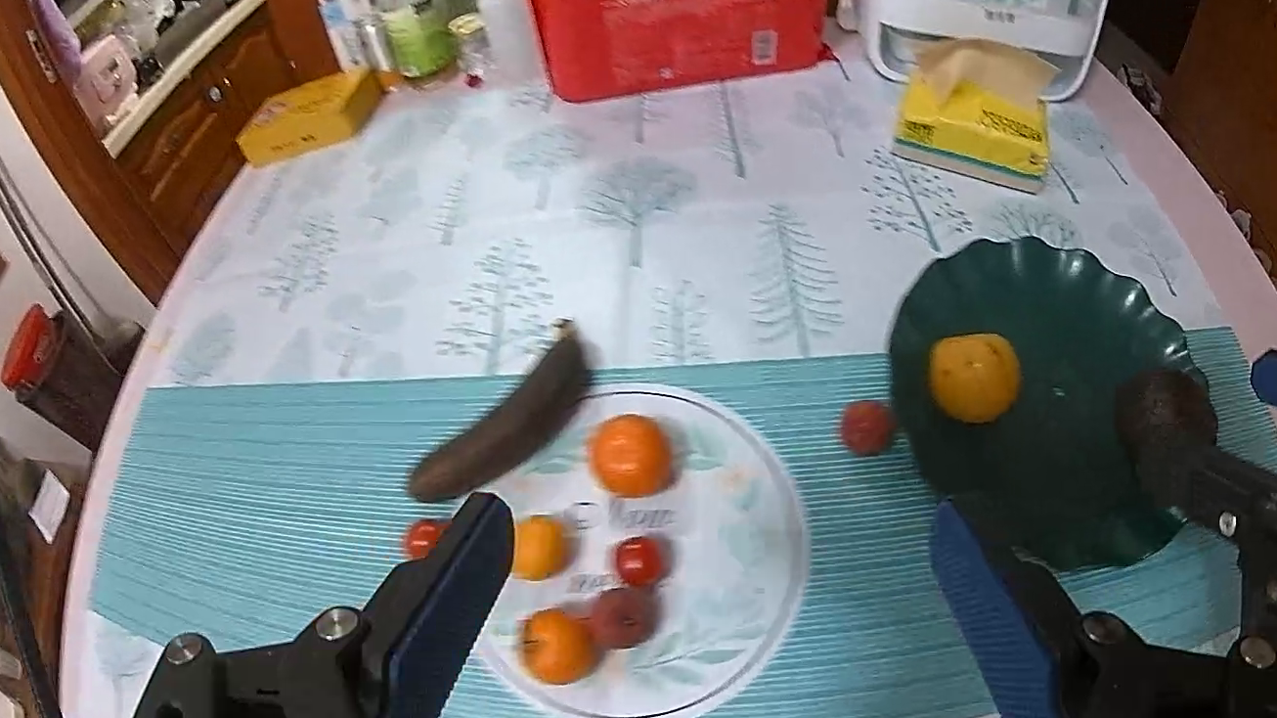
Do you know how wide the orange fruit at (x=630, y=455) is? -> 45 mm
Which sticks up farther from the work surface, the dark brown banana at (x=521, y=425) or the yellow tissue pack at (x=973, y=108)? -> The yellow tissue pack
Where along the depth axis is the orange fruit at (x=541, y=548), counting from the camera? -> 288 mm
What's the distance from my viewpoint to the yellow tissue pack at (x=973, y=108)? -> 440 mm
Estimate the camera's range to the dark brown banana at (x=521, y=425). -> 329 mm
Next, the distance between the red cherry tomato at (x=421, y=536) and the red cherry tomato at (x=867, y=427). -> 255 mm
